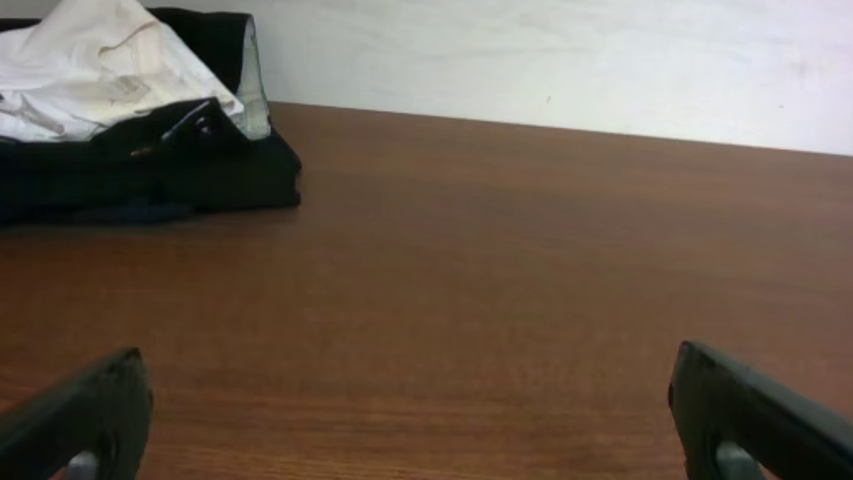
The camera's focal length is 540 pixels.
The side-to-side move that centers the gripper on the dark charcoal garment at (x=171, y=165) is 18.3 centimeters left.
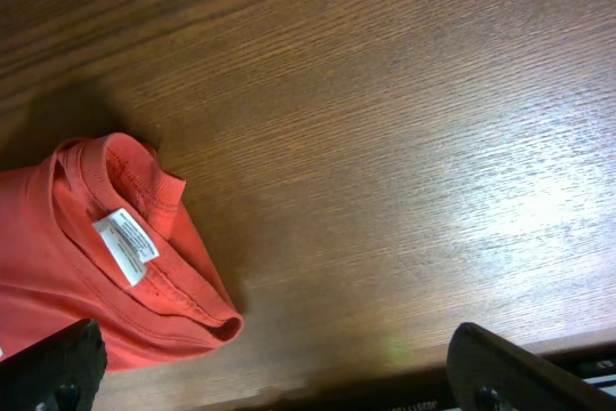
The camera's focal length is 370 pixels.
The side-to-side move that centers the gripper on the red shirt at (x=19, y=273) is 16.3 centimeters left.
